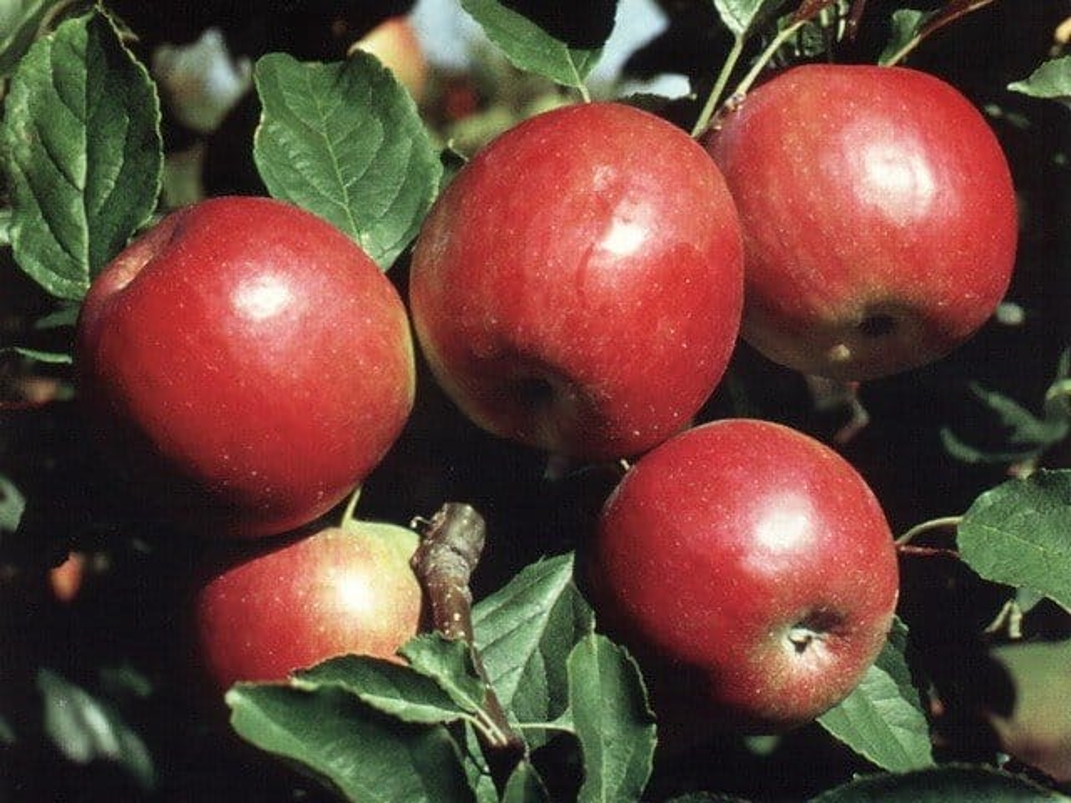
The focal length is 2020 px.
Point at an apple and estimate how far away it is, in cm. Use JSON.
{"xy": [581, 283], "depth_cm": 41.4}
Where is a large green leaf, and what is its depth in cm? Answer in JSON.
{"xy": [347, 148], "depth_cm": 47.5}
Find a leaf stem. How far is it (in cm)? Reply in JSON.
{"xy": [718, 87], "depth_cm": 46.7}
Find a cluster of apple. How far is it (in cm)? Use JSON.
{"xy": [573, 367], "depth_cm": 41.7}
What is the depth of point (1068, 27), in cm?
54.6
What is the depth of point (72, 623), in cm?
60.3
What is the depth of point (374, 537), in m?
0.448
